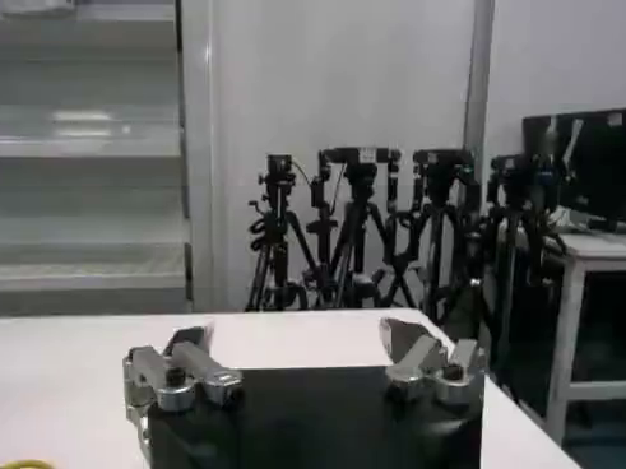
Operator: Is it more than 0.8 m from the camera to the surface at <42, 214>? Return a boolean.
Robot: true
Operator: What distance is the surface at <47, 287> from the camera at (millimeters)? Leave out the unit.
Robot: 1121
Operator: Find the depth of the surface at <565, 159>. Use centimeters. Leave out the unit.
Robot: 157
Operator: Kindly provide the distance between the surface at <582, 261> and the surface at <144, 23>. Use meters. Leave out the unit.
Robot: 1.46
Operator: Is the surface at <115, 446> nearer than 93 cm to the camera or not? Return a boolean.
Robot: true
